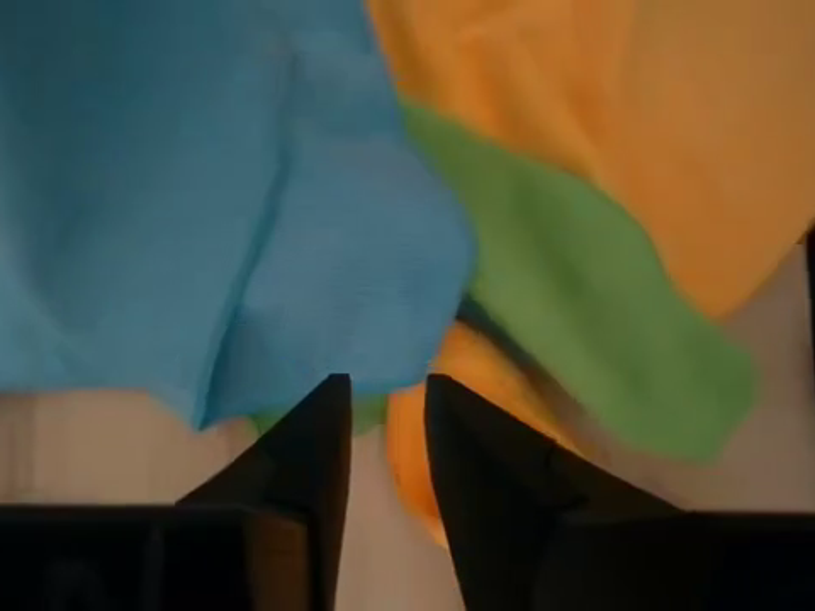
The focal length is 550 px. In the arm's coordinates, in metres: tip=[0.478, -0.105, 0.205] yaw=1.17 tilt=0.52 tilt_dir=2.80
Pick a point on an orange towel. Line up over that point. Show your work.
Orange towel: at (703, 102)
Going straight down, the gripper lands at: (380, 407)
Offset right in the picture ~ 0.186 m
Offset up in the picture ~ 0.170 m
Picture right, in the arm's axes = (cos(yaw), sin(yaw)) = (cos(1.17), sin(1.17)) = (0.390, 0.921)
Picture up, in the arm's axes = (-sin(yaw), cos(yaw)) = (-0.921, 0.390)
Move = offset right * picture right + offset up * picture up = 0.186 * (0.390, 0.921) + 0.170 * (-0.921, 0.390) = (-0.084, 0.238) m
New position = tip + move = (0.478, -0.105) + (-0.084, 0.238) = (0.394, 0.133) m
Length of the move = sqrt((-0.084)**2 + 0.238**2) = 0.252 m
Lined up to begin with (within 0.02 m)? 0.252 >= 0.02, so no
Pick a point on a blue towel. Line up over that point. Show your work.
Blue towel: at (224, 255)
Going straight down, the gripper lands at: (380, 407)
Offset right in the picture ~ -0.075 m
Offset up in the picture ~ 0.071 m
Picture right, in the arm's axes = (cos(yaw), sin(yaw)) = (cos(1.17), sin(1.17)) = (0.390, 0.921)
Picture up, in the arm's axes = (-sin(yaw), cos(yaw)) = (-0.921, 0.390)
Move = offset right * picture right + offset up * picture up = -0.075 * (0.390, 0.921) + 0.071 * (-0.921, 0.390) = (-0.095, -0.041) m
New position = tip + move = (0.478, -0.105) + (-0.095, -0.041) = (0.383, -0.146) m
Length of the move = sqrt((-0.095)**2 + (-0.041)**2) = 0.103 m
Lined up to begin with (within 0.02 m)? 0.103 >= 0.02, so no
